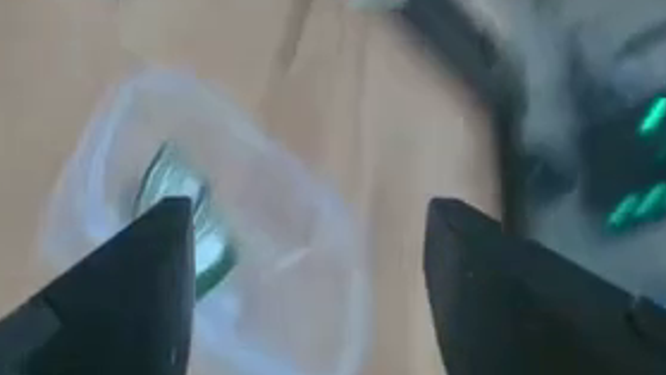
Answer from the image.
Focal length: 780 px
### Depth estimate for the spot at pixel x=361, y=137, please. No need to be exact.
The range from the camera to the spot at pixel x=361, y=137 is 0.51 meters.

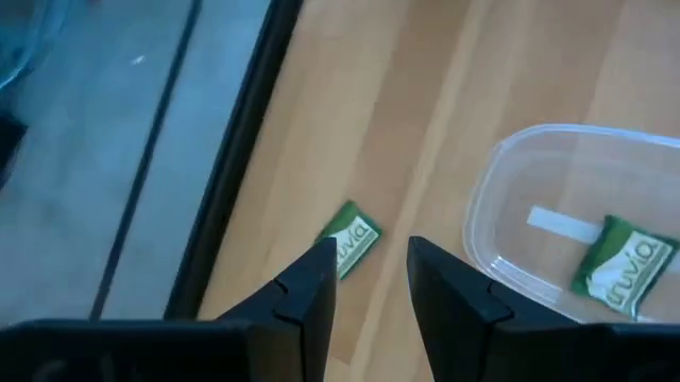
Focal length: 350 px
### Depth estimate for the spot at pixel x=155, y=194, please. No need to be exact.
The range from the camera to the spot at pixel x=155, y=194 is 1.08 meters.

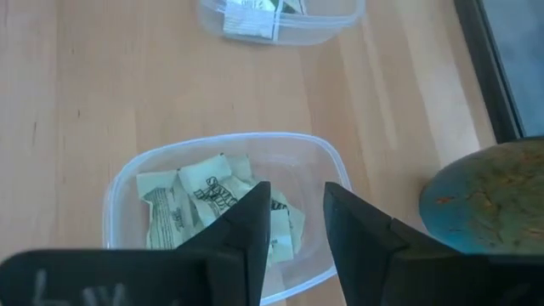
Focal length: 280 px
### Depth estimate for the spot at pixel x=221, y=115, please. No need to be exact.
The range from the camera to the spot at pixel x=221, y=115 is 0.22 meters.

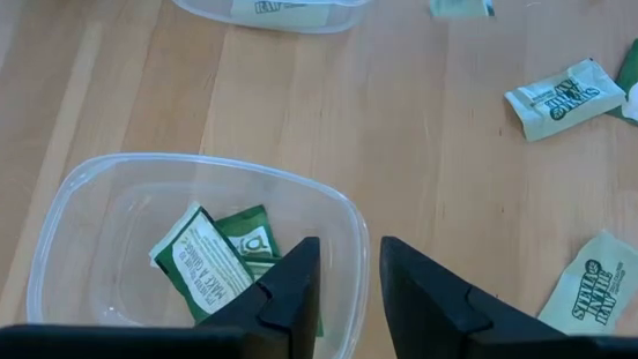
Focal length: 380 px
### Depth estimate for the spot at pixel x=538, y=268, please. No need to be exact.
The range from the camera to the spot at pixel x=538, y=268 is 0.20 meters.

